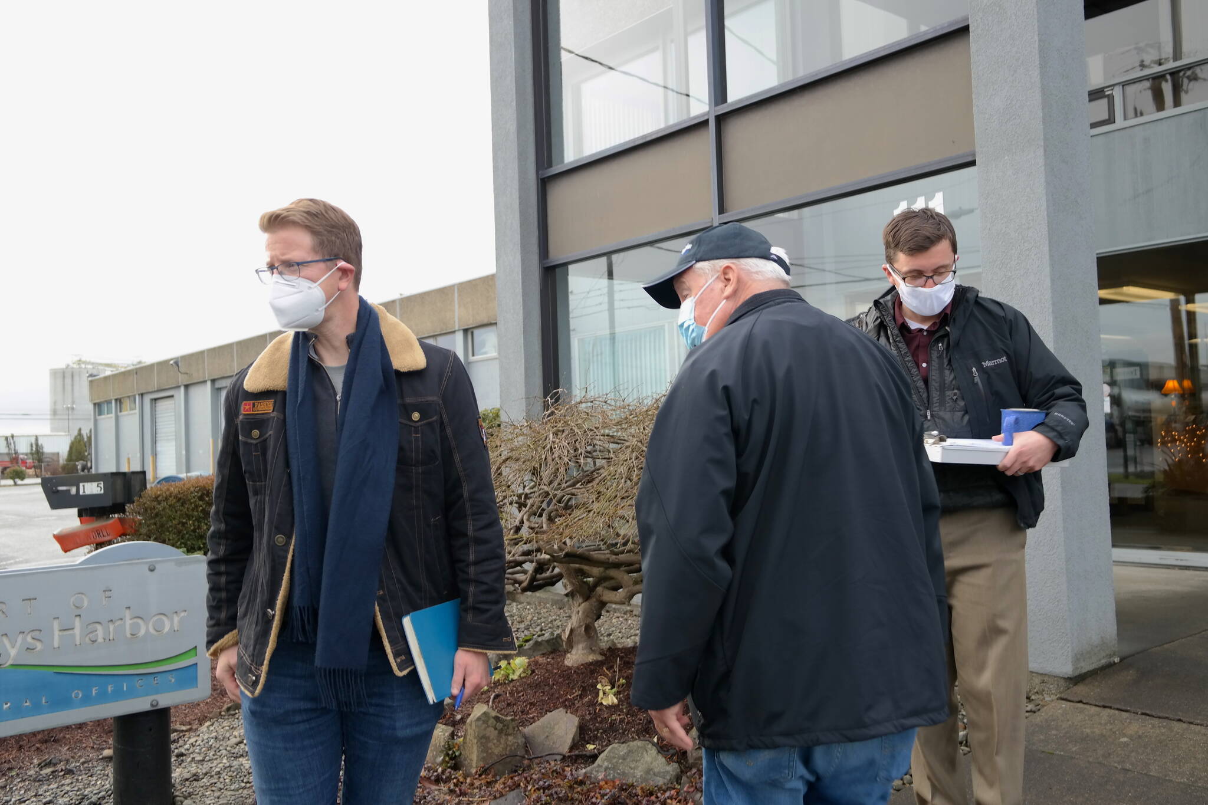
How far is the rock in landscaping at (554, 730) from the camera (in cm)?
443.4
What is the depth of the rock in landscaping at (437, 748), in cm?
443.8
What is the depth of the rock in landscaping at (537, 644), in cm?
622.7
